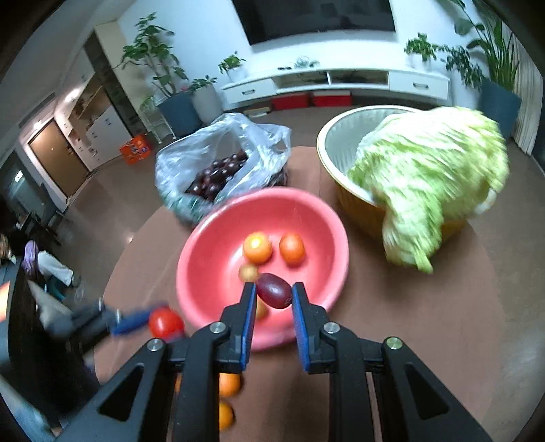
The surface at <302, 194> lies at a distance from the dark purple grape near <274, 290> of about 15.6cm.
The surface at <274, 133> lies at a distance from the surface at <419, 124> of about 22.5cm.
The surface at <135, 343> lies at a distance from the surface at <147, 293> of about 8.9cm.
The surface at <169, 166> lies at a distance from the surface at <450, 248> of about 45.8cm.
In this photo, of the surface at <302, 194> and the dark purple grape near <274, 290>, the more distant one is the surface at <302, 194>.
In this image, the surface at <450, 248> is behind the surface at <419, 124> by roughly 9.6cm.
